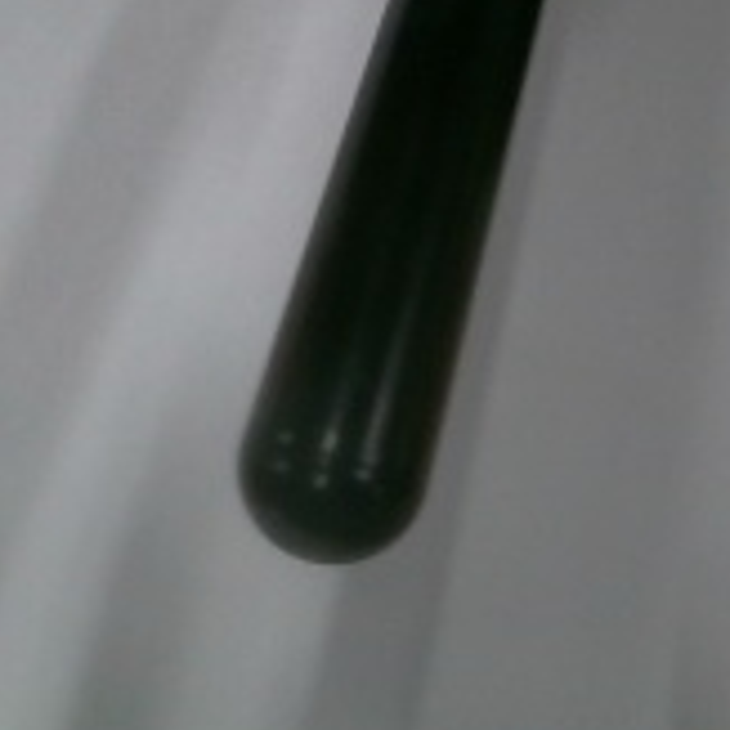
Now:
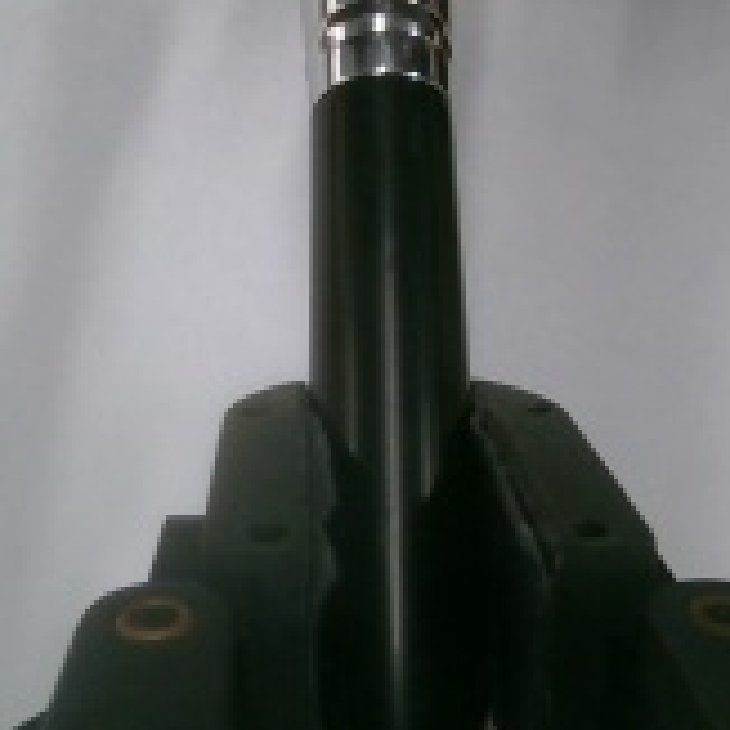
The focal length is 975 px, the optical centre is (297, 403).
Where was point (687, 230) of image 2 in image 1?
[679, 197]
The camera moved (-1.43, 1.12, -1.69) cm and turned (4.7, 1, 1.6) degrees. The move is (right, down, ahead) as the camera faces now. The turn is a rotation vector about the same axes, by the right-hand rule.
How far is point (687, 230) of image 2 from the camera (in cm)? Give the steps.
In image 1: (679, 197)
Lens distortion: small
Corrected for the turn = (679, 197) rotated by (-4.7, -1, -1.6) degrees = (650, 270)
Parallax in y = 270 − 230 = 40 px
Pixels from centre = 270 − 403 = -133 px
Depth = (focal length × move down − pixels from centre × move ahead) ÷ parallax = (975 × 1.12 − (-133) × (-1.69)) ÷ 40 = (1092 − 224.77) ÷ 40 = 867.23 ÷ 40 = 21.7 cm
